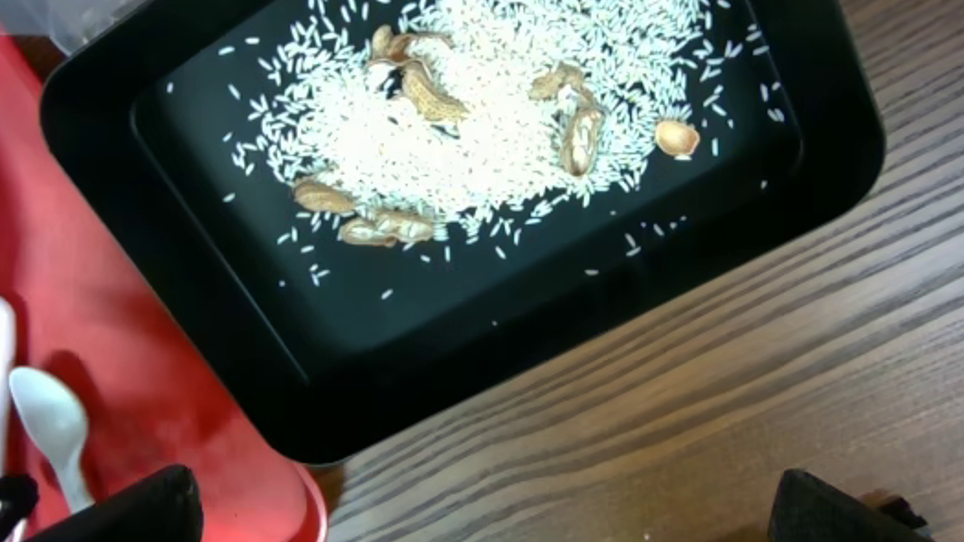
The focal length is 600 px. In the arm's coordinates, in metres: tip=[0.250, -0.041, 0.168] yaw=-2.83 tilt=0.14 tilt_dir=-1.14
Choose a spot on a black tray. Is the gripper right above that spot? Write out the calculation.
Black tray: at (340, 362)
Where the gripper would land: (493, 245)
Error right in the image ~ -0.072 m
Error up in the image ~ -0.059 m
Image right, in the arm's axes = (cos(yaw), sin(yaw)) = (cos(-2.83), sin(-2.83)) = (-0.952, -0.307)
Image up, in the arm's axes = (-sin(yaw), cos(yaw)) = (0.307, -0.952)
Move = error right * image right + error up * image up = -0.072 * (-0.952, -0.307) + (-0.059) * (0.307, -0.952) = (0.050, 0.078) m
New position = tip + move = (0.250, -0.041) + (0.050, 0.078) = (0.300, 0.037) m
Distance to move = sqrt(0.050**2 + 0.078**2) = 0.093 m
Lined up (within 0.02 m)? 0.093 >= 0.02, so no
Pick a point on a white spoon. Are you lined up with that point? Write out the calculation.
White spoon: at (46, 405)
Where the gripper would land: (493, 245)
Error right in the image ~ -0.218 m
Error up in the image ~ -0.081 m
Image right, in the arm's axes = (cos(yaw), sin(yaw)) = (cos(-2.83), sin(-2.83)) = (-0.952, -0.307)
Image up, in the arm's axes = (-sin(yaw), cos(yaw)) = (0.307, -0.952)
Move = error right * image right + error up * image up = -0.218 * (-0.952, -0.307) + (-0.081) * (0.307, -0.952) = (0.183, 0.144) m
New position = tip + move = (0.250, -0.041) + (0.183, 0.144) = (0.433, 0.103) m
Distance to move = sqrt(0.183**2 + 0.144**2) = 0.233 m
Lined up (within 0.02 m)? 0.233 >= 0.02, so no
